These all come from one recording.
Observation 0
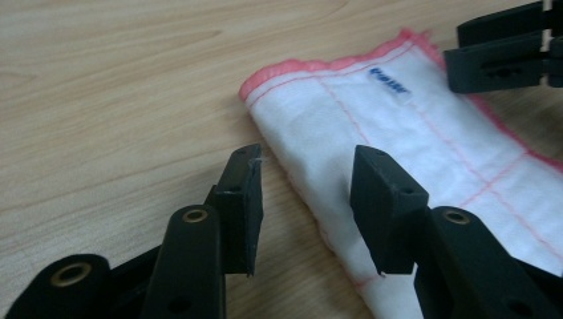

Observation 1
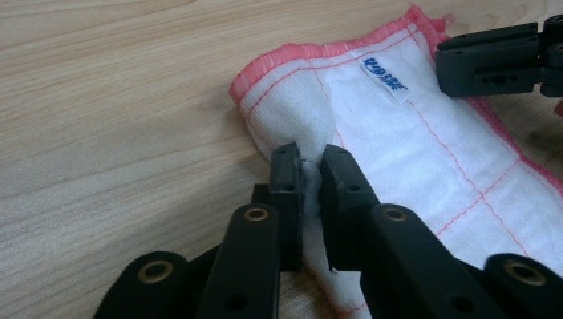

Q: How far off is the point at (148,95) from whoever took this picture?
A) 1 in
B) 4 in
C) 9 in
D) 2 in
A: B
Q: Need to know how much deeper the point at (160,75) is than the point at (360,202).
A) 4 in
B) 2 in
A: B
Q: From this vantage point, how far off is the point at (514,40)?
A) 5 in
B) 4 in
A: A
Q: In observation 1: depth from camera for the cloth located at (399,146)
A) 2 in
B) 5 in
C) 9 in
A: B
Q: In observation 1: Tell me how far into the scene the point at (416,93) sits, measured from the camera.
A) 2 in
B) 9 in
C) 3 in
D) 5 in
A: D
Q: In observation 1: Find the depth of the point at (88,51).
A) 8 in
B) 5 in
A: B
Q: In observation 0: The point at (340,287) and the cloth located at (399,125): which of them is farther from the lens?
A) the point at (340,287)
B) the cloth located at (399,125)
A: B
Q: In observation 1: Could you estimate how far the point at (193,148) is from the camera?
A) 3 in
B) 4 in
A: B
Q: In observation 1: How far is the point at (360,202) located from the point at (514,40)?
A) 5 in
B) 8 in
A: A
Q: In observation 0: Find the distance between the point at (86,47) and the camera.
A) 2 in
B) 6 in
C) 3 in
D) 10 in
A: B
